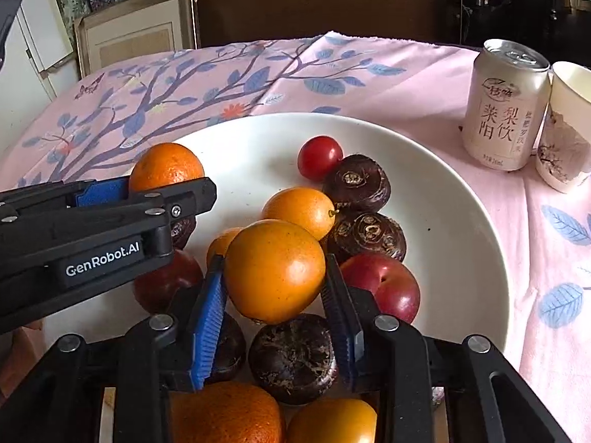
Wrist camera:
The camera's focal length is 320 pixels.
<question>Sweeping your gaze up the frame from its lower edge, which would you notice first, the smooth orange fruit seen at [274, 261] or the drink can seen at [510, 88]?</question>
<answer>The smooth orange fruit</answer>
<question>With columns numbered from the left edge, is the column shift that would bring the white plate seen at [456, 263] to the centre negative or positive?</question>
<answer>Negative</answer>
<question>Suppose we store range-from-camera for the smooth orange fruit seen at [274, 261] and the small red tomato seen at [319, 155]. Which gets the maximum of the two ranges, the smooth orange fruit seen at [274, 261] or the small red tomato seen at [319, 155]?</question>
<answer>The small red tomato</answer>
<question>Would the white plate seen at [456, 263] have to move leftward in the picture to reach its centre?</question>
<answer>Yes</answer>
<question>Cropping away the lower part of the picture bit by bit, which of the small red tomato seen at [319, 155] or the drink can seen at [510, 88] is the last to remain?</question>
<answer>The drink can</answer>
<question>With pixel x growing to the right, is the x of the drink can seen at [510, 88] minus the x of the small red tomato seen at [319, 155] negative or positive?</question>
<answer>Positive</answer>
